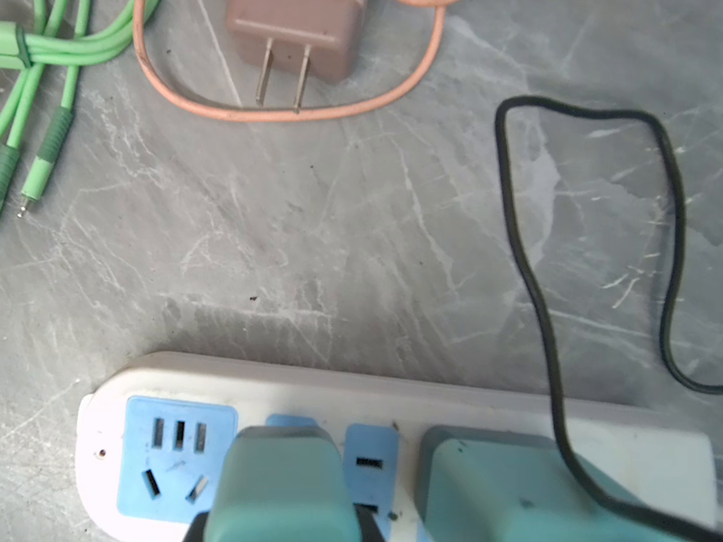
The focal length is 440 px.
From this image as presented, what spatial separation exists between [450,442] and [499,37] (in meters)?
0.134

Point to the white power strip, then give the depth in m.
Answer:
(148,390), 0.121 m

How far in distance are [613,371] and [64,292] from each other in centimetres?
20.1

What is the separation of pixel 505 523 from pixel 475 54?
14.4 cm

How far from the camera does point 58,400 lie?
5.61 inches

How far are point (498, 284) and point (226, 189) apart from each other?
10.4 cm

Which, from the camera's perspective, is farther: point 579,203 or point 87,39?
point 579,203

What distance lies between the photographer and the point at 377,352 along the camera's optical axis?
163 mm

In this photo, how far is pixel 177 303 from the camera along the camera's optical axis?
0.495 feet

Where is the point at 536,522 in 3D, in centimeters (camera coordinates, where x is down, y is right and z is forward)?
(4.6, 3.3, 9.1)

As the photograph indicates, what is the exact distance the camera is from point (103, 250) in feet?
0.481

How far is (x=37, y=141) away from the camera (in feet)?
0.468

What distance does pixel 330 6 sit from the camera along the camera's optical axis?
0.132 meters

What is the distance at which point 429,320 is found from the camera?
0.166 metres

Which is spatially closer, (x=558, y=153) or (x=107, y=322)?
(x=107, y=322)

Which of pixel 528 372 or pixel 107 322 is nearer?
pixel 107 322

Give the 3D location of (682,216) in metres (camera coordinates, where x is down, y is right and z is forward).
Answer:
(-0.017, 0.111, 0.179)

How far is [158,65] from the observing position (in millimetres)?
152
